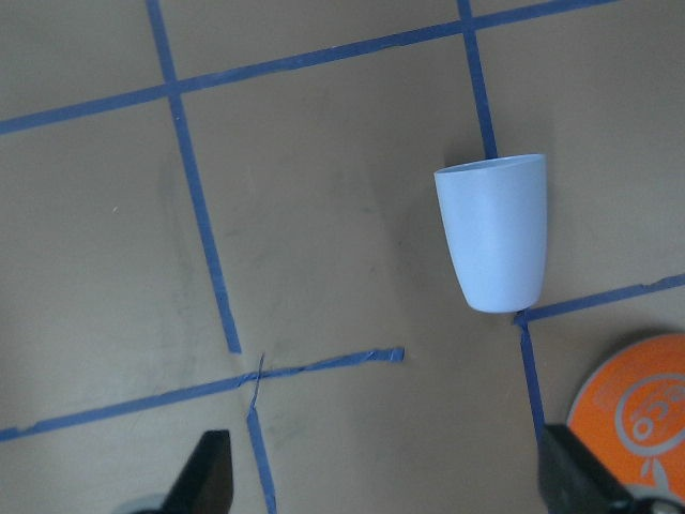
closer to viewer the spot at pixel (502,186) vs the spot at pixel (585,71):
The spot at pixel (502,186)
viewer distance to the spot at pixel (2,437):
41 centimeters
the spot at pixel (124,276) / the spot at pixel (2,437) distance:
17 centimeters
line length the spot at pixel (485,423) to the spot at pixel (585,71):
30 centimeters
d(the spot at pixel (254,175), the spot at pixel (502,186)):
19 centimeters
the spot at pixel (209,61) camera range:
38 centimeters
